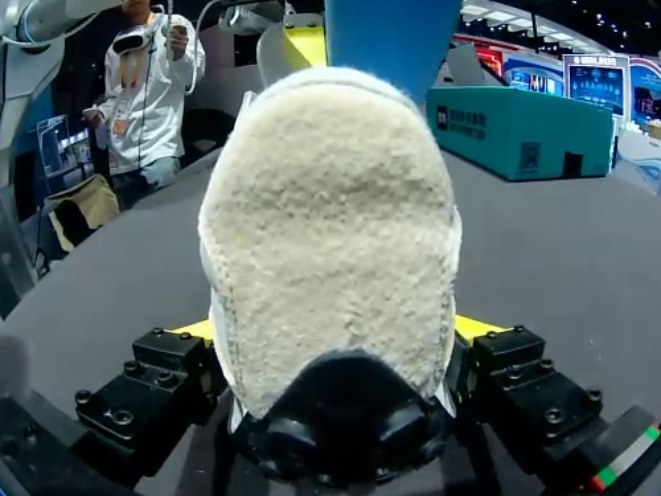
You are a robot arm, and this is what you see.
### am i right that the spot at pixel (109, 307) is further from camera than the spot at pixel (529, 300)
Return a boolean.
True

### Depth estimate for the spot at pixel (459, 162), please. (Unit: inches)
18

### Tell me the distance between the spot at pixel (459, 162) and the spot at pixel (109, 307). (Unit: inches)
21

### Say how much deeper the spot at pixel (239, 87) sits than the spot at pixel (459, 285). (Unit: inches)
78

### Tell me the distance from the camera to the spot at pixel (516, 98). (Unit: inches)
11

